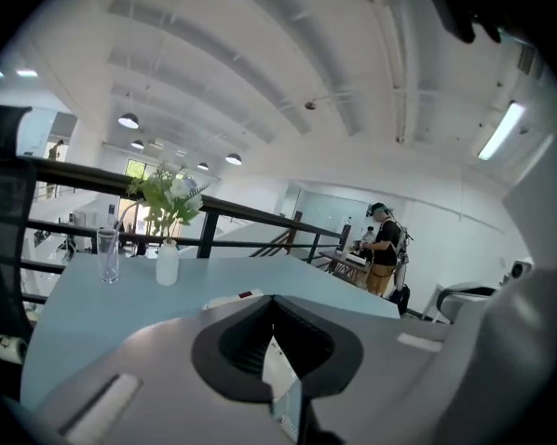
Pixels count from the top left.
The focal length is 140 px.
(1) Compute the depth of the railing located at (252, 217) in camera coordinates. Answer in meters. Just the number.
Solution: 0.85
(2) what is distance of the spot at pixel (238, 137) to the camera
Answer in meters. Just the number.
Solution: 4.61
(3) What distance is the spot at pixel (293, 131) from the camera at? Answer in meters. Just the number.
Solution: 3.94
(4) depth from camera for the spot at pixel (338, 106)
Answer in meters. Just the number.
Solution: 2.25
